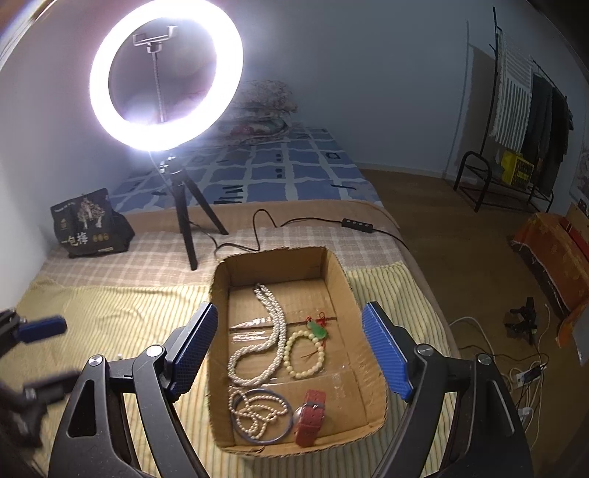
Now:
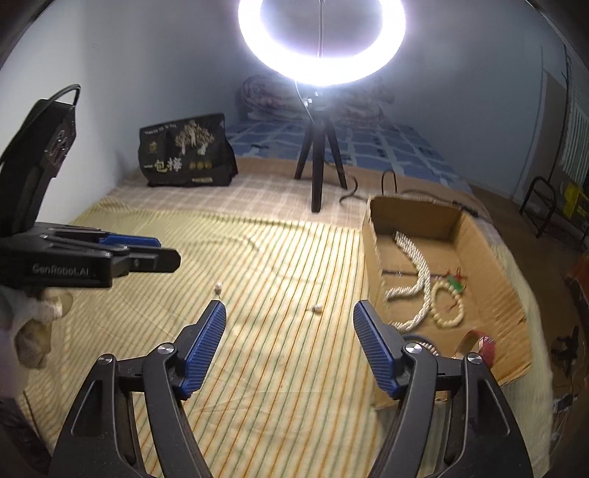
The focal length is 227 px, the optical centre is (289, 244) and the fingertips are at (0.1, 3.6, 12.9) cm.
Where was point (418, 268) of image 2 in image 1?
[274, 321]
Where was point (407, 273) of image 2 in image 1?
[264, 326]
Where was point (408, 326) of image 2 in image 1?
[255, 381]
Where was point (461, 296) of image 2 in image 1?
[323, 342]
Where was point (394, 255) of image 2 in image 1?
[254, 308]
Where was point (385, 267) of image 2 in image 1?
[242, 323]
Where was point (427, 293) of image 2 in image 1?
[280, 346]
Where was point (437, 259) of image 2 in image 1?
[301, 304]
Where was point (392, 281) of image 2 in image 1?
[247, 338]
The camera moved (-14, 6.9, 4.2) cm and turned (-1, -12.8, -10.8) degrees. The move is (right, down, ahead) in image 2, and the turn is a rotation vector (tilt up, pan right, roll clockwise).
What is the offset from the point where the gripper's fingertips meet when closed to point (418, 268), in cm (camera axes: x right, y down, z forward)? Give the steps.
In image 1: (274, 321)
Lens distortion: too large to triangulate
Estimated depth ≈ 25.8 cm
Right of the camera ≈ 16.6 cm
Down from the camera ≈ 3.1 cm
From the fingertips = (right, down, depth) - fingertips = (16.6, 3.1, 25.8) - (0.1, 3.6, 12.9) = (16.5, -0.5, 12.9) cm
Between the fingers? no
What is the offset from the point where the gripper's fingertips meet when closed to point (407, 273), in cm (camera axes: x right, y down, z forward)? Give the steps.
In image 1: (264, 326)
Lens distortion: too large to triangulate
Estimated depth ≈ 26.1 cm
Right of the camera ≈ 15.0 cm
Down from the camera ≈ 3.7 cm
From the fingertips = (right, down, depth) - fingertips = (15.0, 3.7, 26.1) - (0.1, 3.6, 12.9) = (14.9, 0.1, 13.2) cm
Between the fingers? no
